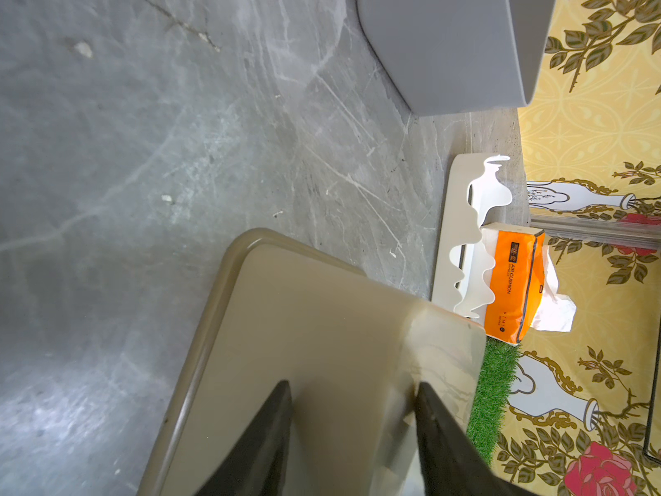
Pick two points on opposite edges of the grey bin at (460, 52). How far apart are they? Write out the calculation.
Real span ≈ 12.5 cm
Edges: (379, 57), (542, 57)
Span in the image = 542 - 379 = 163 px
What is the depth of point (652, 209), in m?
0.64
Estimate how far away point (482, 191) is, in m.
0.39
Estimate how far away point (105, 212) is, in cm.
10.1
